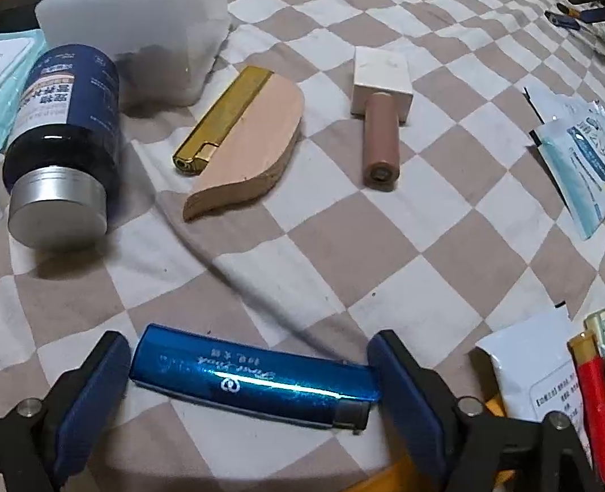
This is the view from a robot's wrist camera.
(1) What's the front-to-back distance from the spot at [184, 67] to the spot at [341, 106], relative to the camera (mm)?
Solution: 24 mm
(2) How far back from the lens is the spot at [535, 231] (mm)?
Solution: 145 mm
(3) Less than 230 mm between the lens and the spot at [340, 336]?
Solution: Yes
(4) Estimate the distance from the camera to the spot at [306, 39]. I need it in mm.
Solution: 197 mm
(5) Depth reading at the spot at [447, 150] (mm)?
Solution: 162 mm
(6) Need depth of the spot at [190, 7] from the camera. I need it in mm.
Solution: 131 mm
